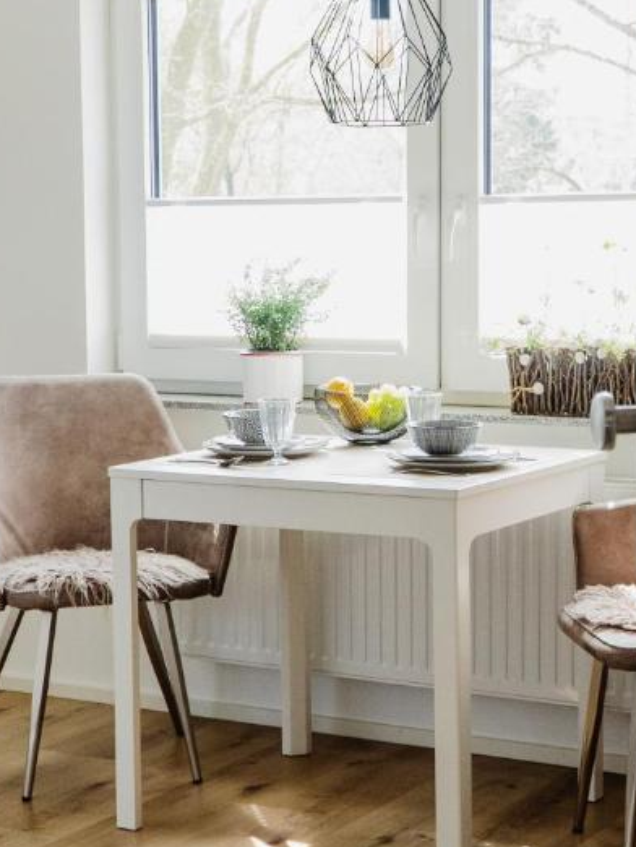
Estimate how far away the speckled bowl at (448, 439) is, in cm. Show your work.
Opposite edges: (408, 433), (478, 433)
Actual size ≈ 14.9 cm
Apparent size = 478 - 408 = 70 px
Focal length ≈ 1660 px
Distance from the camera = focal length · actual size / apparent size = 1660 · 14.9 / 70 = 353.3 cm
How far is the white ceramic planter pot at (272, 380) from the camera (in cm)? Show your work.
Opposite edges: (241, 377), (303, 377)
Actual size ≈ 15.3 cm
Apparent size = 303 - 241 = 62 px
Distance from the camera = focal length · actual size / apparent size = 1660 · 15.3 / 62 = 409.6 cm
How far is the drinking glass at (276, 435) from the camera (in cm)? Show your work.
Opposite edges: (276, 398), (276, 464)
Actual size ≈ 14.7 cm
Apparent size = 464 - 398 = 66 px
Distance from the camera = focal length · actual size / apparent size = 1660 · 14.7 / 66 = 369.7 cm
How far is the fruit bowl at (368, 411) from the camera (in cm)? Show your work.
Opposite edges: (316, 402), (408, 416)
Actual size ≈ 21.8 cm
Apparent size = √((408 - 316)² + (416 - 402)²) = 93 px
Distance from the camera = focal length · actual size / apparent size = 1660 · 21.8 / 93 = 389.1 cm
